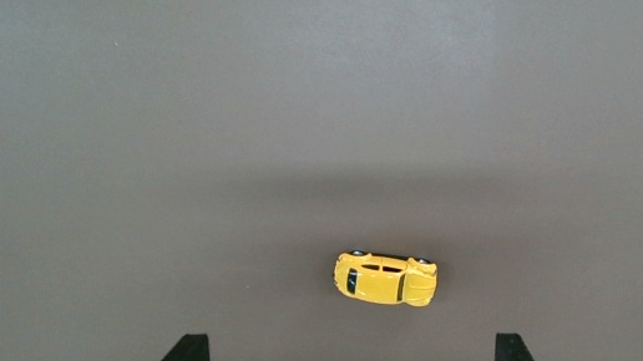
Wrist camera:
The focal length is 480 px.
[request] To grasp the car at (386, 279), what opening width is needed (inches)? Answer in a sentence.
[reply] The car at (386, 279) measures 1.9 in across.
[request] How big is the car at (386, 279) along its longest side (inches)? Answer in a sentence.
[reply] At full length, the car at (386, 279) measures close to 4.3 in.
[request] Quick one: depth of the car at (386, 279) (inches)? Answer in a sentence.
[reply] The picture puts the car at (386, 279) at a depth of 18.8 in.
